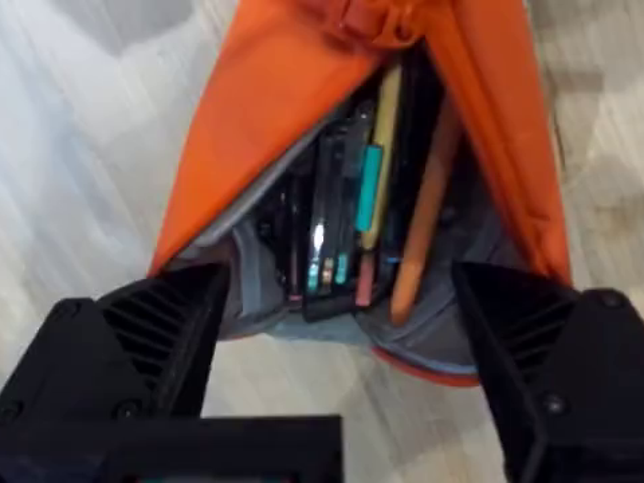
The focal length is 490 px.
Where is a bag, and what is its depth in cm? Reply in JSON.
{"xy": [306, 47], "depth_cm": 15.6}
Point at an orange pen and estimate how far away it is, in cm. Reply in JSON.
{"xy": [446, 133], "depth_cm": 18.8}
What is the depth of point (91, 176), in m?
0.277
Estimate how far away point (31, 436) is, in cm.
10.1
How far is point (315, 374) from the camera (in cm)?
30.6
